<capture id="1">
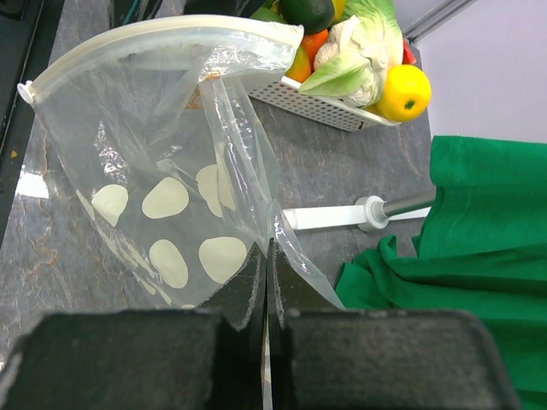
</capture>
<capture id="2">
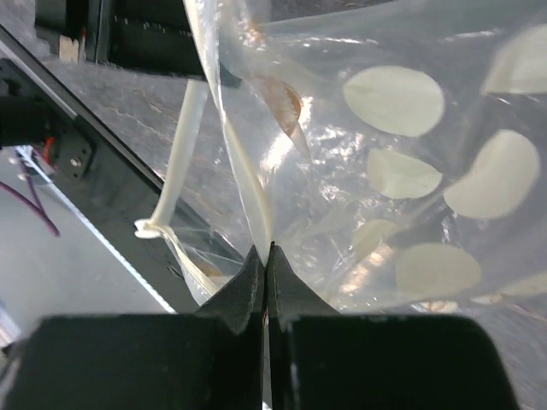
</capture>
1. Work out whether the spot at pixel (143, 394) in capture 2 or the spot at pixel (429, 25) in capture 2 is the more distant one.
the spot at pixel (429, 25) in capture 2
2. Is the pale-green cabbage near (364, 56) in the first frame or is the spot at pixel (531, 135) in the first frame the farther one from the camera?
the spot at pixel (531, 135) in the first frame
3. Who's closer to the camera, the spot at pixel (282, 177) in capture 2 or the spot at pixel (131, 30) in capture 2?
the spot at pixel (131, 30) in capture 2
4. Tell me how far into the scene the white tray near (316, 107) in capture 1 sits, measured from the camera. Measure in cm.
48.0 cm
